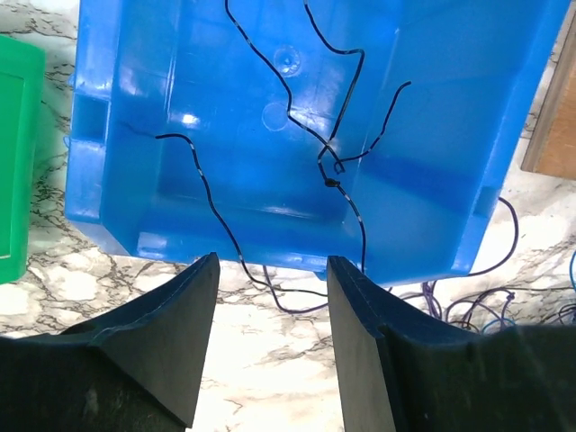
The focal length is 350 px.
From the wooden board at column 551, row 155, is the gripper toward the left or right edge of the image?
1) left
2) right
1) left
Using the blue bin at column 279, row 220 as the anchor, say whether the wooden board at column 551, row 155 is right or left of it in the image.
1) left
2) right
2) right
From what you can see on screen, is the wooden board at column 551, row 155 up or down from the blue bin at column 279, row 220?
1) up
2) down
1) up
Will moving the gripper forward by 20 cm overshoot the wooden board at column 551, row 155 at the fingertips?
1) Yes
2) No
1) Yes
